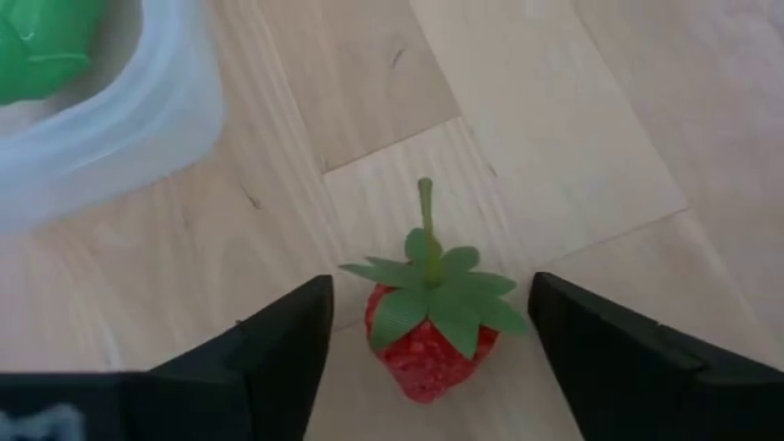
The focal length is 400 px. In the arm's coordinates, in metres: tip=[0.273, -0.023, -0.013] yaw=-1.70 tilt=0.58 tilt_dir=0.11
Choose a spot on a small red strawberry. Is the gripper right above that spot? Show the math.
Small red strawberry: pixel (429, 337)
Going straight down, the gripper lands at: (432, 289)
Offset right in the picture ≈ 0.001 m
Offset up in the picture ≈ -0.010 m
Picture right, in the arm's axes = (cos(yaw), sin(yaw)) = (cos(-1.70), sin(-1.70)) = (-0.129, -0.992)
Picture up, in the arm's axes = (-sin(yaw), cos(yaw)) = (0.992, -0.129)
Move = offset right × picture right + offset up × picture up = 0.001 × (-0.129, -0.992) + (-0.010) × (0.992, -0.129) = (-0.010, 0.000) m
Goal = tip + move = (0.273, -0.023) + (-0.010, 0.000) = (0.263, -0.023) m
Length of the move = √((-0.010)² + 0.000²) = 0.010 m
Lined up (within 0.02 m)? 0.010 < 0.02, so yes
